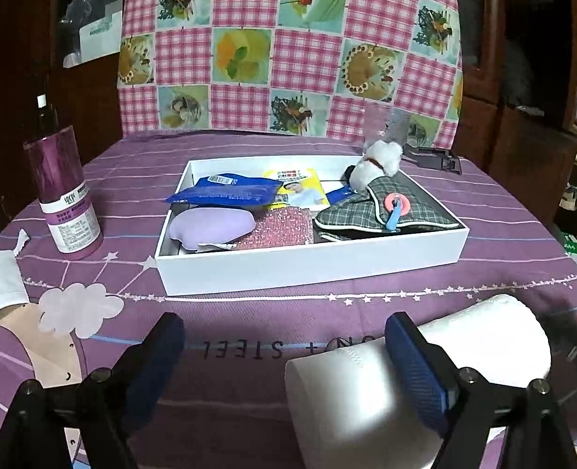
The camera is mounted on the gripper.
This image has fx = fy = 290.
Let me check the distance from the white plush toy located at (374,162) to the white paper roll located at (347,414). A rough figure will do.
~305 millimetres
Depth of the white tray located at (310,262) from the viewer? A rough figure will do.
~210 millimetres
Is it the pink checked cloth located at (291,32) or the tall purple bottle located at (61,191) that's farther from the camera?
the pink checked cloth
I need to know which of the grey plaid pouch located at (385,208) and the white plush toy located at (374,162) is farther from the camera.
the white plush toy
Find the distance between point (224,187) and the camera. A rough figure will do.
~270 millimetres
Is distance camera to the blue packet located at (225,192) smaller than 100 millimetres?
no
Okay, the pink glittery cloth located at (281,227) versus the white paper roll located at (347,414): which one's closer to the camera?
the white paper roll
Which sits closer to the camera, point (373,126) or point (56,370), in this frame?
point (56,370)
